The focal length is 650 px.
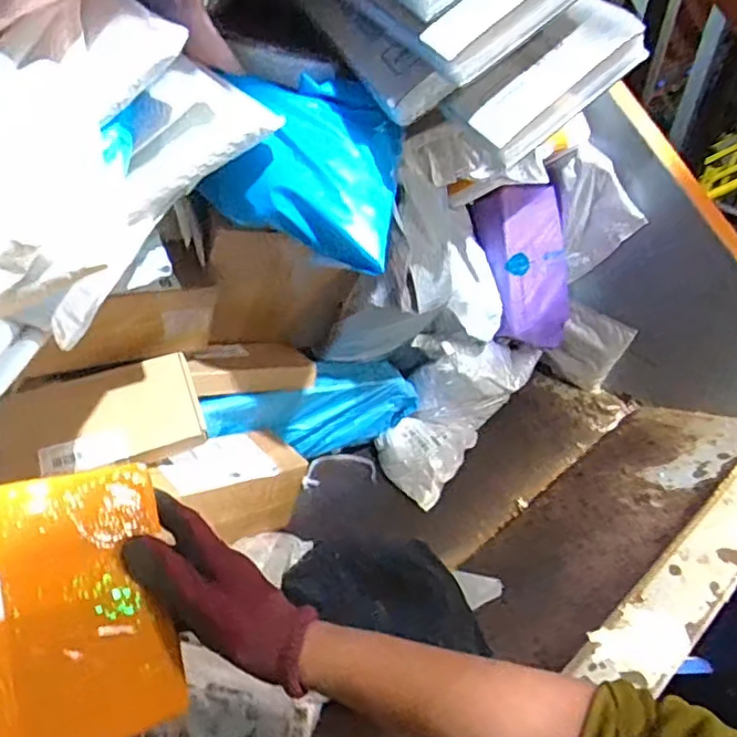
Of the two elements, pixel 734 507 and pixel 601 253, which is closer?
pixel 734 507

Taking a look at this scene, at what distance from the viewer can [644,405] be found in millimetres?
983

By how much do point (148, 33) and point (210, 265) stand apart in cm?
26.6

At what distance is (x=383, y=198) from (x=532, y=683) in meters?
0.379

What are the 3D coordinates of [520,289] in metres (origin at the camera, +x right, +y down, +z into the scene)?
(0.201, -0.104, 0.864)

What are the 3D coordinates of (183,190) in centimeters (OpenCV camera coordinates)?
(-14.4, -13.8, 51.0)

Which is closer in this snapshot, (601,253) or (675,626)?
(675,626)

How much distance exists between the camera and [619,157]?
83.0 cm

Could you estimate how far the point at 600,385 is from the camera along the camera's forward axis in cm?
100.6

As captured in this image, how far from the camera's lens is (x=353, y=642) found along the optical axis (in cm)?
40.2

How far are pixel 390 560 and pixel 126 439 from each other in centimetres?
31.7

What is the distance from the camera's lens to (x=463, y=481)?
87.1 cm

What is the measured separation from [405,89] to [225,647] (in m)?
0.436

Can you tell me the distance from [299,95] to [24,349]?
30.8 centimetres

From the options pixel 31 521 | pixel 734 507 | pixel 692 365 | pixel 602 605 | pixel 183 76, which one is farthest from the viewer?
pixel 692 365

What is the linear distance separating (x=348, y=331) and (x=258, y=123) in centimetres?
35.7

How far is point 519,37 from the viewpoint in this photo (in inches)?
20.36

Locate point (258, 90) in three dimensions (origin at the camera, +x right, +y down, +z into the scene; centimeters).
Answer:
(-9.4, -23.8, 56.0)

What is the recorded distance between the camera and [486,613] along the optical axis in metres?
0.713

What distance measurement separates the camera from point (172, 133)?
1.587 feet

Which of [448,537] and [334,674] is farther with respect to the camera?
[448,537]

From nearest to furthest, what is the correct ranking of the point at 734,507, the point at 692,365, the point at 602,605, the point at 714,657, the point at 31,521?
the point at 31,521, the point at 602,605, the point at 734,507, the point at 714,657, the point at 692,365

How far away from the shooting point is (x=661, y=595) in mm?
642
